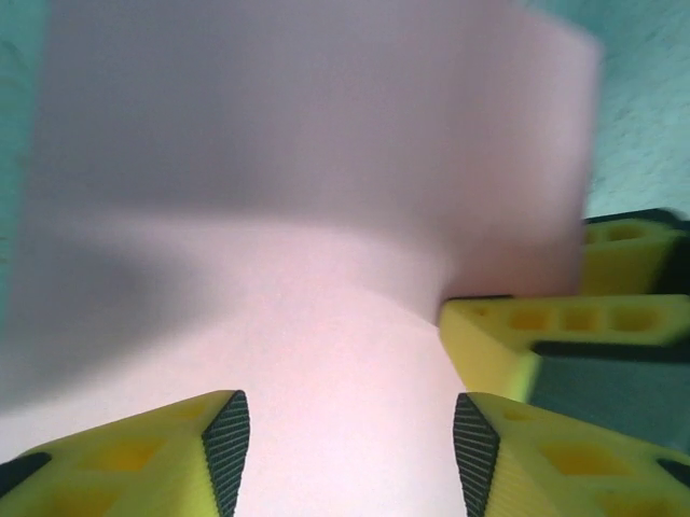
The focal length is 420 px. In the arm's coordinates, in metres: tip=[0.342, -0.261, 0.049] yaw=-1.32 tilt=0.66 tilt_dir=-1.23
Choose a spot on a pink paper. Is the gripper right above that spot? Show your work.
Pink paper: at (270, 180)
Going straight down, the gripper lands at: (267, 331)
Error right in the image ≈ 0.004 m
Error up in the image ≈ 0.043 m
Image right, in the arm's axes = (cos(yaw), sin(yaw)) = (cos(-1.32), sin(-1.32)) = (0.248, -0.969)
Image up, in the arm's axes = (-sin(yaw), cos(yaw)) = (0.969, 0.248)
Move = error right · image right + error up · image up = 0.004 · (0.248, -0.969) + 0.043 · (0.969, 0.248) = (0.043, 0.007) m
New position = tip + move = (0.342, -0.261) + (0.043, 0.007) = (0.385, -0.254) m
Distance to move = √(0.043² + 0.007²) = 0.044 m
Lined up (within 0.02 m)? 0.044 ≥ 0.02, so no
